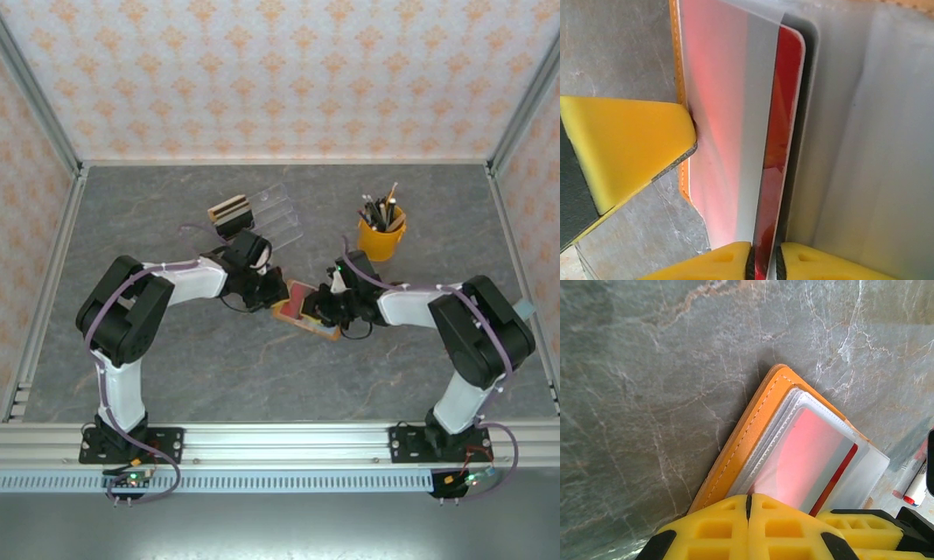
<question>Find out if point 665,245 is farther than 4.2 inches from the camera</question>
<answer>Yes</answer>
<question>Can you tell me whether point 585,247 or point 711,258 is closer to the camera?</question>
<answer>point 711,258</answer>
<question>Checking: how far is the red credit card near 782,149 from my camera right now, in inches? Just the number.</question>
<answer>2.9</answer>
